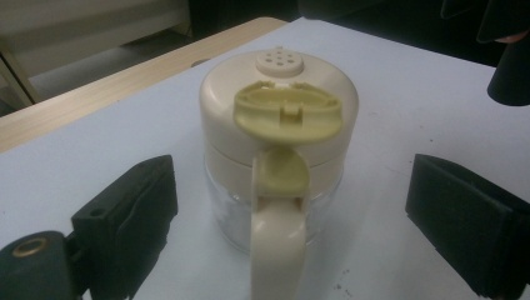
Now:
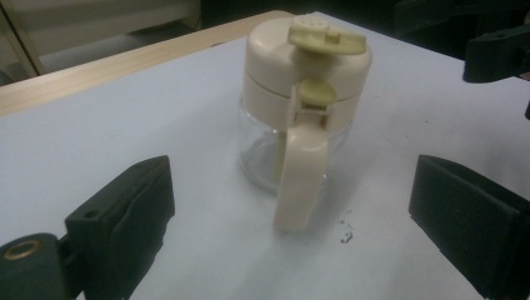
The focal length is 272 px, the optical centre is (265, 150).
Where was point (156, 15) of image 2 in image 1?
[146, 26]
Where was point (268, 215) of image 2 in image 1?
[249, 285]
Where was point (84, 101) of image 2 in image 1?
[44, 149]
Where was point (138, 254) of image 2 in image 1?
on the gripper
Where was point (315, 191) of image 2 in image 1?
[295, 282]
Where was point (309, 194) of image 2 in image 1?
[288, 286]
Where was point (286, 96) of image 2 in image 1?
[248, 165]
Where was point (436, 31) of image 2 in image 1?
[435, 29]
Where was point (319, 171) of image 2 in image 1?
[296, 265]
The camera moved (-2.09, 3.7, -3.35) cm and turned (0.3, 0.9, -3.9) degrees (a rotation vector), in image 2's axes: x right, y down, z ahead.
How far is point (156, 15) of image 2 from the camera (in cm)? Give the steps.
Match in image 1: (146, 26)
Lens distortion: small
Corrected for the turn = (146, 26) rotated by (-0.3, -0.9, 3.9) degrees = (150, 19)
Disparity in x = 150 − 156 = -6 px, too small to triangulate
Estimated depth ≈ 149.9 cm
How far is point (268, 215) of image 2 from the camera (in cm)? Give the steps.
Match in image 1: (249, 285)
Lens distortion: small
Corrected for the turn = (249, 285) rotated by (-0.3, -0.9, 3.9) degrees = (235, 285)
Disparity in y = 285 − 215 = 70 px
Pixels from centre = 285 − 150 = 135 px
Depth = (focal length × move down − pixels from centre × move ahead) / disparity = (272 × 3.7 − 135 × (-3.35)) / 70 = (1006.4 − (-452.25)) / 70 = 1458.65 / 70 = 20.8 cm
